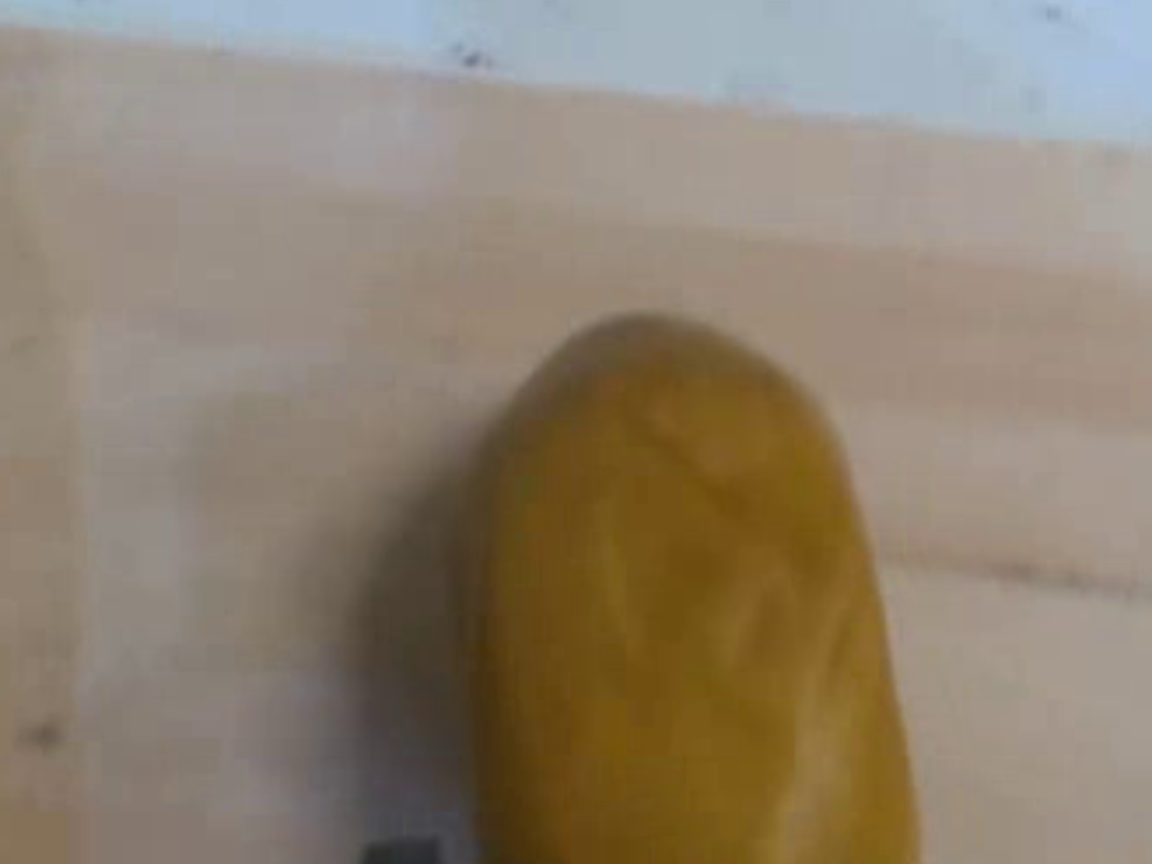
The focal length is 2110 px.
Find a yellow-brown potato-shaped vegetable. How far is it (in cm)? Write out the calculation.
Pixel: (698, 830)
Endpoints: (474, 704), (890, 675)
Size in the image = √((890 - 474)² + (704 - 675)²) = 417 px
Actual size ≈ 4.7 cm
Depth = focal length · actual size / size in the image = 2110 · 4.7 / 417 = 23.8 cm
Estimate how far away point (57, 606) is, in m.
0.289
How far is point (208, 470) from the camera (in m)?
0.297
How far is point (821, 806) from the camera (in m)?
0.229
